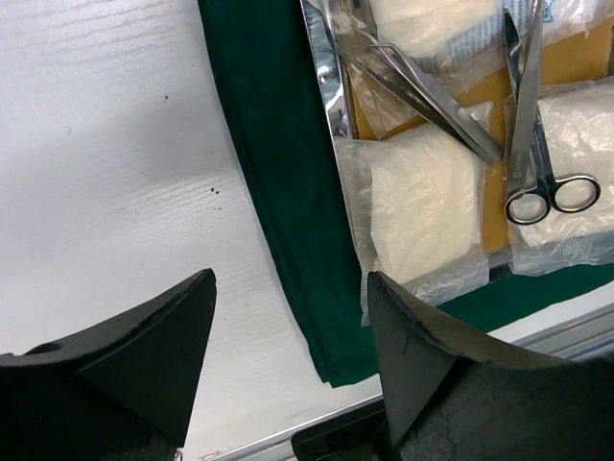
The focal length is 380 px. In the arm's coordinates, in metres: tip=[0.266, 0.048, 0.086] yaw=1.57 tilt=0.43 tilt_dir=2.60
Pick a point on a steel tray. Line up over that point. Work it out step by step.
Steel tray: pixel (331, 107)
Going straight down, the gripper lands at: (268, 204)
Error right in the image ≈ 0.030 m
Error up in the image ≈ 0.054 m
Image right, in the arm's axes = (cos(yaw), sin(yaw)) = (cos(1.57), sin(1.57)) = (0.001, 1.000)
Image up, in the arm's axes = (-sin(yaw), cos(yaw)) = (-1.000, 0.001)
Move = error right · image right + error up · image up = 0.030 · (0.001, 1.000) + 0.054 · (-1.000, 0.001) = (-0.054, 0.030) m
Target = tip + move = (0.266, 0.048) + (-0.054, 0.030) = (0.212, 0.078) m
Distance to move = √((-0.054)² + 0.030²) = 0.062 m
Lined up to begin with (within 0.02 m)? 0.062 ≥ 0.02, so no
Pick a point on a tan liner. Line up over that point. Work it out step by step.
Tan liner: pixel (576, 72)
Going straight down, the gripper lands at: (268, 204)
Error right in the image ≈ 0.178 m
Error up in the image ≈ 0.065 m
Image right, in the arm's axes = (cos(yaw), sin(yaw)) = (cos(1.57), sin(1.57)) = (0.001, 1.000)
Image up, in the arm's axes = (-sin(yaw), cos(yaw)) = (-1.000, 0.001)
Move = error right · image right + error up · image up = 0.178 · (0.001, 1.000) + 0.065 · (-1.000, 0.001) = (-0.065, 0.178) m
Target = tip + move = (0.266, 0.048) + (-0.065, 0.178) = (0.201, 0.226) m
Distance to move = √((-0.065)² + 0.178²) = 0.189 m
Lined up to begin with (within 0.02 m)? 0.189 ≥ 0.02, so no
